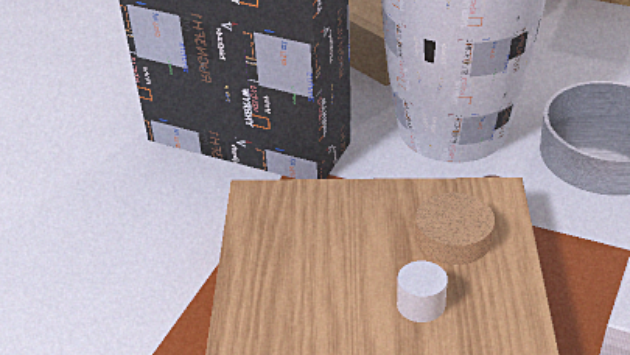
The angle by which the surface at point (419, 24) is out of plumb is 4 degrees.
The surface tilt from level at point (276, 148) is 90 degrees.
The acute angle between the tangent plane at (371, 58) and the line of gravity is 0 degrees.
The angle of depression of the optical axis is 39 degrees.
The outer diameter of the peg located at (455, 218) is 0.04 m.
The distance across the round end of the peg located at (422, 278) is 0.02 m.
